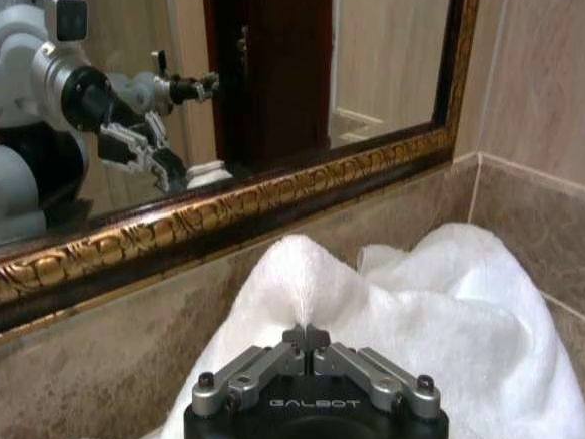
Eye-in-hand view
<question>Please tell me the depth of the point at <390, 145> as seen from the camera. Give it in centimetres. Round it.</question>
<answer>37 cm</answer>
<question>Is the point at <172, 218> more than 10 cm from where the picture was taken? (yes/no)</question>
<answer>yes</answer>
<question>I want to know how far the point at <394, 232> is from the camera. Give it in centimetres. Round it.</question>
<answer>42 cm</answer>
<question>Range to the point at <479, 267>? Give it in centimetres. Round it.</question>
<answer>40 cm</answer>
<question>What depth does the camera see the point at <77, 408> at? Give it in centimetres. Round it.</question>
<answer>26 cm</answer>
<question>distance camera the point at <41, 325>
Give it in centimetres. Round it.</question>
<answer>23 cm</answer>
